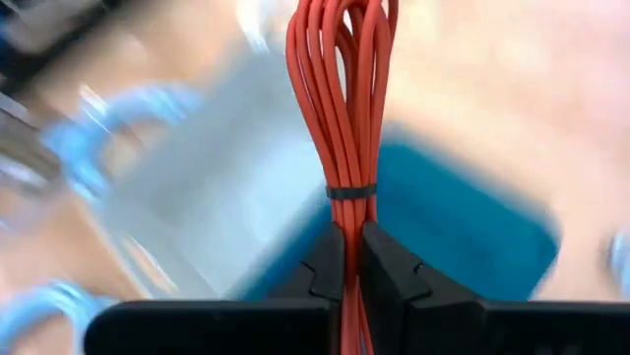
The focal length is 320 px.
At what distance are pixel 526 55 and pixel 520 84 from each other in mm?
40

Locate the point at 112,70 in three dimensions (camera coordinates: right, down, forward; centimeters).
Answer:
(-28.8, -15.5, 44.7)

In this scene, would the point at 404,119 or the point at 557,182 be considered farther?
the point at 404,119

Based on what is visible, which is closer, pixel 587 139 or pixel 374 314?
pixel 374 314

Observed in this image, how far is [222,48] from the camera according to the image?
422 millimetres

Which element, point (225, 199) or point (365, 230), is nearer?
point (365, 230)

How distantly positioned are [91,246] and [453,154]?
36.9cm

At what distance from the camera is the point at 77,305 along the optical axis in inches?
10.68

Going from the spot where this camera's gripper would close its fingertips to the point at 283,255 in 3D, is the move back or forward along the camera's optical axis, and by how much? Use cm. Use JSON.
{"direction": "forward", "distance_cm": 16.7}

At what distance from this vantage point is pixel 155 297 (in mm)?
284

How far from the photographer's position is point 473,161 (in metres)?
0.288

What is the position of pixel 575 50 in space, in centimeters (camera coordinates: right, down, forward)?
(26.4, -13.1, 32.1)

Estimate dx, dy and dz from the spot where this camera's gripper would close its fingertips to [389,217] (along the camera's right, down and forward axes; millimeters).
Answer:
(52, 14, 165)

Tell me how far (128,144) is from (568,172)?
0.453 m

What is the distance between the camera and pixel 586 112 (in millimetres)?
289

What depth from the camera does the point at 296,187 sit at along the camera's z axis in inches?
12.09

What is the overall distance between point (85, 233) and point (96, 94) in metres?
0.207

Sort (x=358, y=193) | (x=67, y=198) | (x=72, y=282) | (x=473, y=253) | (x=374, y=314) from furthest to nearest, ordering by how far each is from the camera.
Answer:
(x=67, y=198) > (x=72, y=282) > (x=473, y=253) > (x=358, y=193) > (x=374, y=314)

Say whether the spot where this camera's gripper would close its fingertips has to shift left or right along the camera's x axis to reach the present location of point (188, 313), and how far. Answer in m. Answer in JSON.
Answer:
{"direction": "left", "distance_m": 0.025}

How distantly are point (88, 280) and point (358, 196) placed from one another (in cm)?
32.6

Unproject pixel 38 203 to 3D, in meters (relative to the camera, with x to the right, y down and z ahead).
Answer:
(-0.316, 0.027, 0.360)

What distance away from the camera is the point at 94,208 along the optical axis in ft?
1.124

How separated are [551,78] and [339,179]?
0.326 m

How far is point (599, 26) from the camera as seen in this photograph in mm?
329

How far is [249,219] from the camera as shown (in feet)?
0.986

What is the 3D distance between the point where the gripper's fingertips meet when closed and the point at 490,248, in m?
0.187

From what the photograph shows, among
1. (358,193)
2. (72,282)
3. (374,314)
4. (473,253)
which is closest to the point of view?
(374,314)
